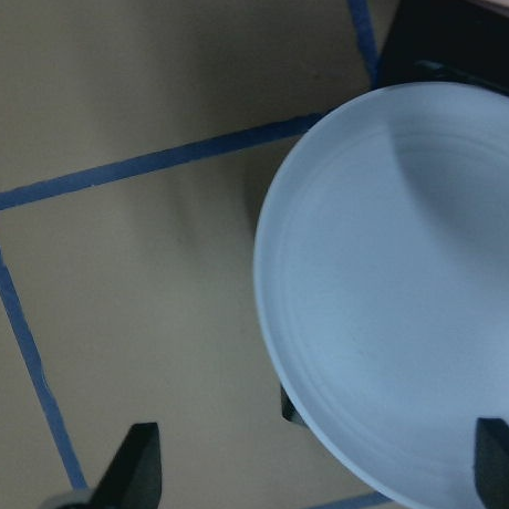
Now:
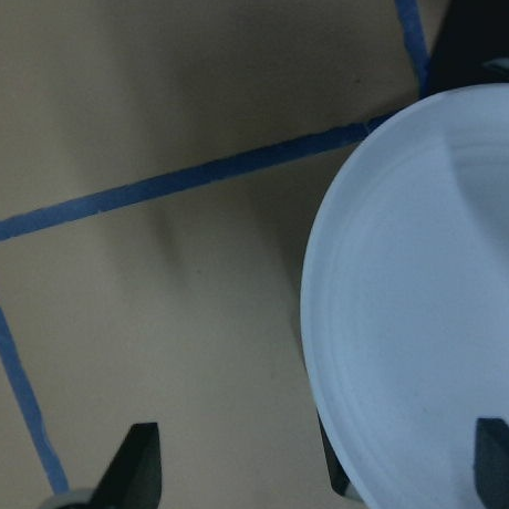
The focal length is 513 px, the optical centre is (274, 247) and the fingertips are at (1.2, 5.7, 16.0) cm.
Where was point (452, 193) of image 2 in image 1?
[394, 174]
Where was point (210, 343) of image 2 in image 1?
[189, 303]
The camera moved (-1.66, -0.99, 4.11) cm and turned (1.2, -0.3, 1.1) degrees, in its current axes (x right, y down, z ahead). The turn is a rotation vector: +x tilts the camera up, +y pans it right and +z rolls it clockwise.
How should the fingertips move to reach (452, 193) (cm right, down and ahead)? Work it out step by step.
Same point in image 1: (394, 174)
Lens distortion: small
With the camera's turn undone = (394, 174) rotated by (-1.2, 0.3, -1.1) degrees = (395, 183)
Parallax in x = 395 - 452 = -57 px
Pixels from centre = 395 - 274 = 121 px
Depth = (focal length * move right - pixels from centre * move ahead) / parallax = (513 * (-1.66) - 121 * 4.11) / (-57) = (-851.58 - 497.31) / (-57) = -1348.89 / (-57) = 23.7 cm
Right of the camera = (x - centre x) * depth / focal length = (452 - 274) * 23.7 / 513 = 8.2 cm
Down from the camera = (y - centre y) * depth / focal length = (193 - 247) * 23.7 / 513 = -2.5 cm
Offset = (right, down, depth) - fingertips = (8.2, -2.5, 23.7) - (1.2, 5.7, 16.0) = (7.0, -8.2, 7.7) cm
Is that point where the fingertips would close? no
